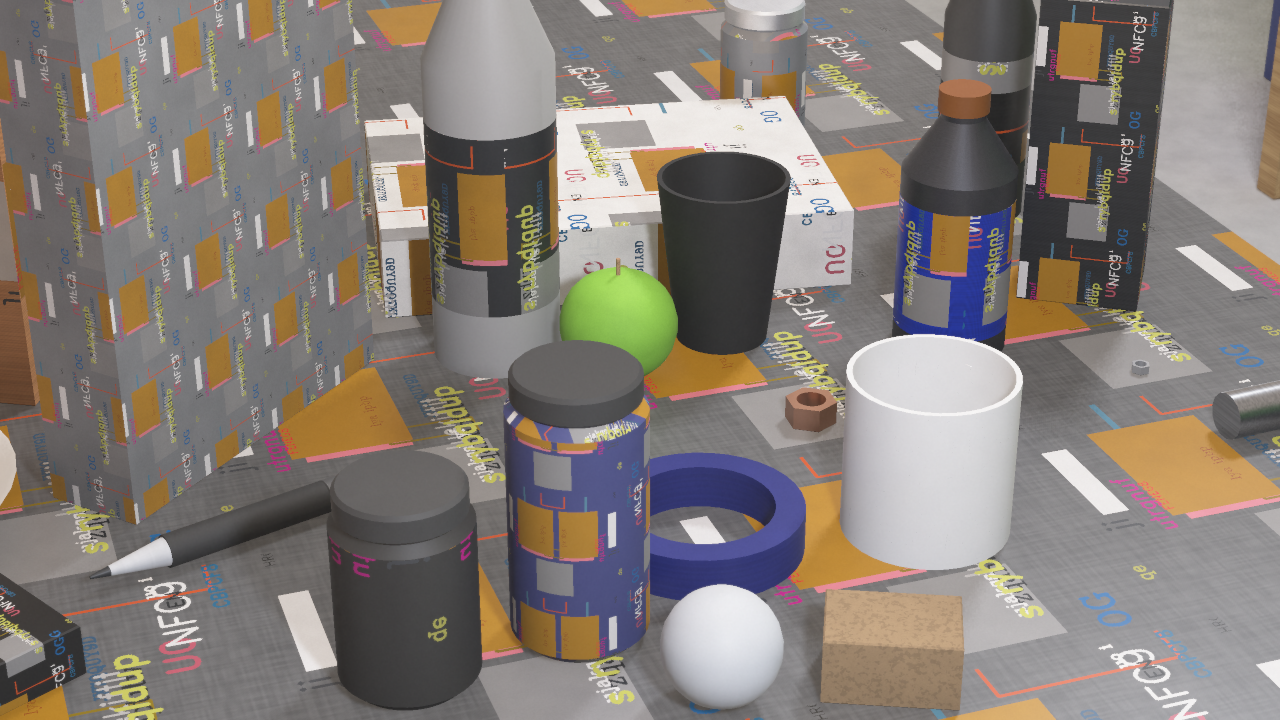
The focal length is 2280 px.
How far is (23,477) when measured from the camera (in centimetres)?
123.5

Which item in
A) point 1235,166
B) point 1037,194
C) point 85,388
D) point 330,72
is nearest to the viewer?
point 85,388

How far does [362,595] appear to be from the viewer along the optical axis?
3.328 feet

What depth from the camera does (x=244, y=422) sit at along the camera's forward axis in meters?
1.25

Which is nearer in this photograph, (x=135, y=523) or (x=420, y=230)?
(x=135, y=523)

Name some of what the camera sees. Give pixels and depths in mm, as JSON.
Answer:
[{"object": "ball", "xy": [721, 647], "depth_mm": 1013}]

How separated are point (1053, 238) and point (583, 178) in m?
0.30

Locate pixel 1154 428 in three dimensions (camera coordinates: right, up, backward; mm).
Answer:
(290, -39, -1281)

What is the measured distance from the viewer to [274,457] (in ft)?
4.11

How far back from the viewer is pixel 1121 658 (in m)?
1.08

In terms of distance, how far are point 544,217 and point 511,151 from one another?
0.05 m

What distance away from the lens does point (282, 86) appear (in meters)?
1.22

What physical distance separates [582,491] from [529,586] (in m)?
0.06

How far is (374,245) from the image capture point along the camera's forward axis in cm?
150.2

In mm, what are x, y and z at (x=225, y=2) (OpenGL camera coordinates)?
(-211, 182, -1157)

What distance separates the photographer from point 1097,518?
47.04 inches

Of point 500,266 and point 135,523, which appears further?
point 500,266

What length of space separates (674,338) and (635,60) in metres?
0.55
